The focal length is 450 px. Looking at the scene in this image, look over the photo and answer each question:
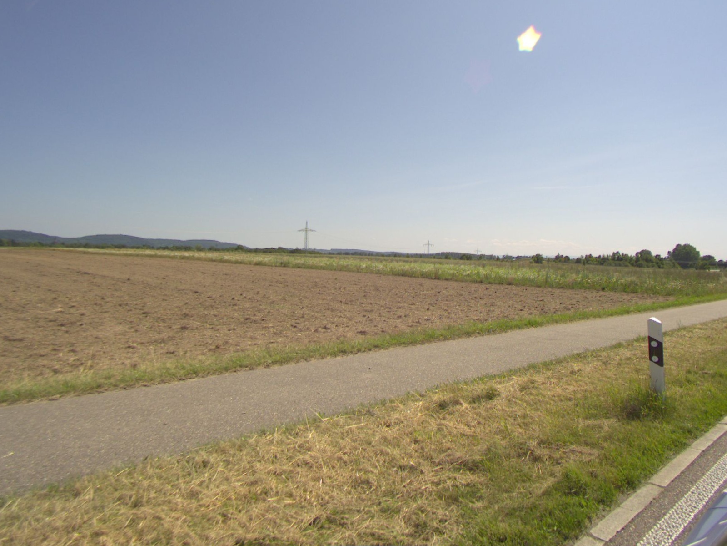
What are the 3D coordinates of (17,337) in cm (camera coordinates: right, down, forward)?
(-788, 141, 1051)

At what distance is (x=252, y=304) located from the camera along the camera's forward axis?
714 inches

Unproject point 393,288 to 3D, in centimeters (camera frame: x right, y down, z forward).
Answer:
(196, 99, 2948)

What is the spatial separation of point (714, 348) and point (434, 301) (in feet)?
40.8

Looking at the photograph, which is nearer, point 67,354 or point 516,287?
point 67,354

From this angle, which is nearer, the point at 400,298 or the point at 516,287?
the point at 400,298

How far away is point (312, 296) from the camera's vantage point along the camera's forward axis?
71.6 ft

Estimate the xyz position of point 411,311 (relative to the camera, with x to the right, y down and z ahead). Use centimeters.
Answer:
(184, 142, 1705)

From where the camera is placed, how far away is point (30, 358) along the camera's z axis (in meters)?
8.63

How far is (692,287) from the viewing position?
112 feet

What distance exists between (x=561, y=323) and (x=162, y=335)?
11.7 metres

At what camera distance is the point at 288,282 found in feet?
102

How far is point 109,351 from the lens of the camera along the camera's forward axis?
938 cm

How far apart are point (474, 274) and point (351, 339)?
33925 mm

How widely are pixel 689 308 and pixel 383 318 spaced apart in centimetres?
1538

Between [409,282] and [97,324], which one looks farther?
[409,282]

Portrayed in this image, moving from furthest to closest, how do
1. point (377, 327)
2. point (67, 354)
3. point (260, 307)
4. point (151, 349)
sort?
1. point (260, 307)
2. point (377, 327)
3. point (151, 349)
4. point (67, 354)

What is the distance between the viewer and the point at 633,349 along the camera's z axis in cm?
916

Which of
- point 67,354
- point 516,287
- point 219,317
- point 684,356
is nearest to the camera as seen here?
point 684,356

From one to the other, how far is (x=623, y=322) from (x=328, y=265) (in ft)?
154

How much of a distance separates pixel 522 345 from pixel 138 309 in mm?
12664

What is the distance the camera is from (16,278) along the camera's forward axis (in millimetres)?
27293

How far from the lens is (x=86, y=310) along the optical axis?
15.5 metres
